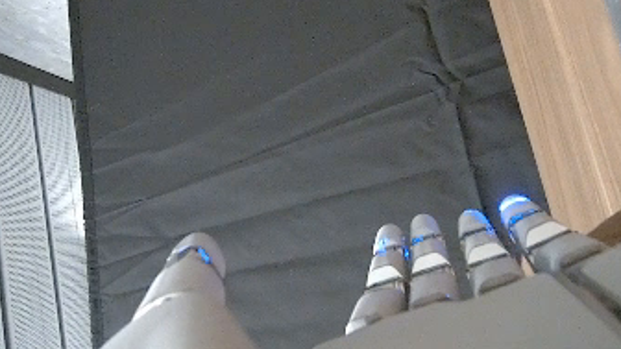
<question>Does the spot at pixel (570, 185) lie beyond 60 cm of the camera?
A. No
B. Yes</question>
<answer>A.</answer>
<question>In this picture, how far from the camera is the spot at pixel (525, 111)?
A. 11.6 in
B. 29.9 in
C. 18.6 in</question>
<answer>C.</answer>
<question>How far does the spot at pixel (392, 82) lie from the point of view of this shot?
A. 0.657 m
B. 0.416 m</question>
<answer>A.</answer>
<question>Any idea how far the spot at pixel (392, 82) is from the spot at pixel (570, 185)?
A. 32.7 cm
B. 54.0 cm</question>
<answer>A.</answer>
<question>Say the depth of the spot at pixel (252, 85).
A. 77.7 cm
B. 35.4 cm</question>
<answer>A.</answer>
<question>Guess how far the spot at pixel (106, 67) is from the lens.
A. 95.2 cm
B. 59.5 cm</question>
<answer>A.</answer>
